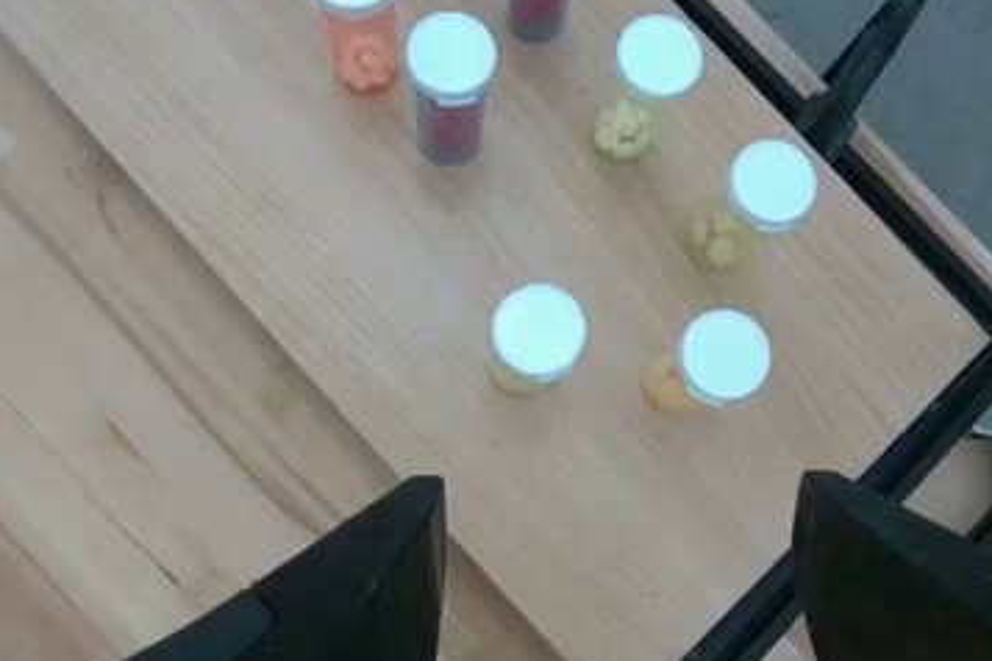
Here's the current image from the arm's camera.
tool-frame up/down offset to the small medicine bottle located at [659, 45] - 5.0cm up.
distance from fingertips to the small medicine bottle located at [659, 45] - 20.3cm.
